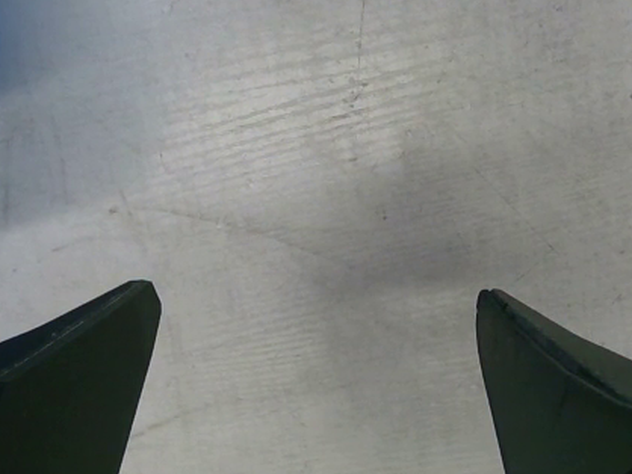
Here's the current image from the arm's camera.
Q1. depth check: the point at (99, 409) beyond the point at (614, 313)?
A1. No.

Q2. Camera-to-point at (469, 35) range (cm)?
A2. 22.7 centimetres.

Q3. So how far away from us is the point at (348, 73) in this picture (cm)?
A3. 23.4 centimetres.

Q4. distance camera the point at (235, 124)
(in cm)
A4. 24.1 centimetres.

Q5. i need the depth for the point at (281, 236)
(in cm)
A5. 24.6 centimetres.

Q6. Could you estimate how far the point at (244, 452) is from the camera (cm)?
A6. 26.1 centimetres.

